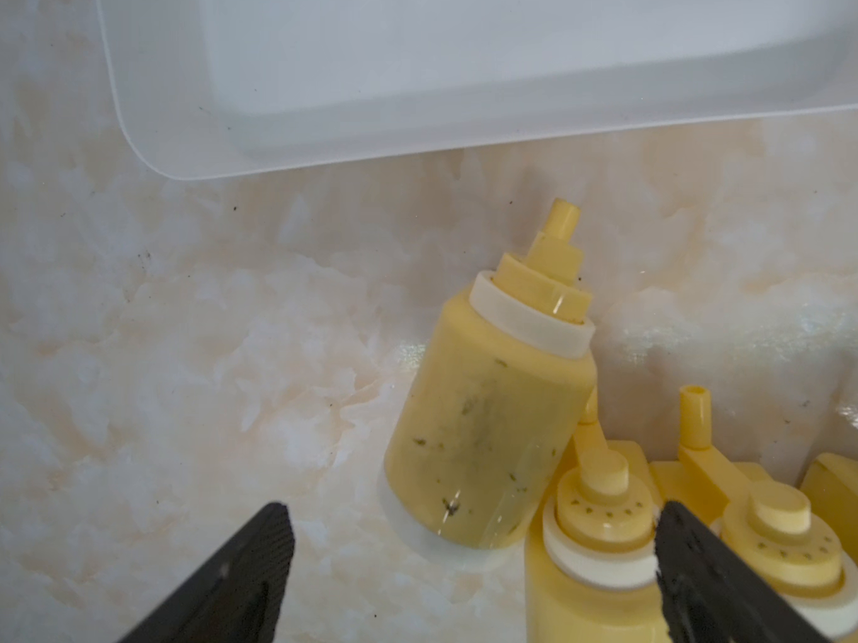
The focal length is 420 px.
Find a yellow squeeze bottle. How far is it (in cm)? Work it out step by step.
Location: (485, 429)
Edge pixels: (432, 336), (584, 409)
Apparent size = sqrt((584 - 432)^2 + (409 - 336)^2) = 169 px
Real size: about 4.2 cm
Distance from the camera = focal length * real size / apparent size = 420 * 4.2 / 169 = 10.4 cm
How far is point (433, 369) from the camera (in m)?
0.108
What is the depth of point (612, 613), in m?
0.105
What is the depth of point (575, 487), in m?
0.121
